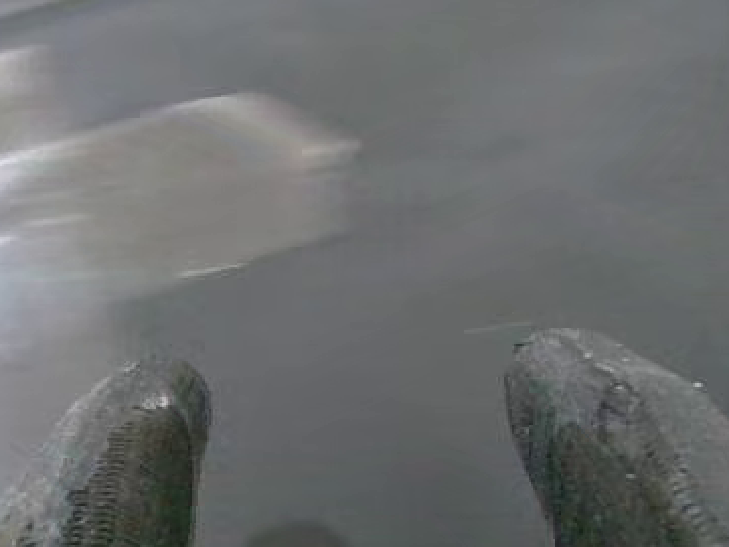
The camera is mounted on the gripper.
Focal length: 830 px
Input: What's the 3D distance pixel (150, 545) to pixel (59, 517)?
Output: 9 mm.
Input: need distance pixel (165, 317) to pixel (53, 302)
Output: 24 mm.
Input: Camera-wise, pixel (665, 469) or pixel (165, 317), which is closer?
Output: Pixel (665, 469).
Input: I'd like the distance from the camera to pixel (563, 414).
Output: 84 mm.
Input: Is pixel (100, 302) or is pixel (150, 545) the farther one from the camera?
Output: Pixel (100, 302).
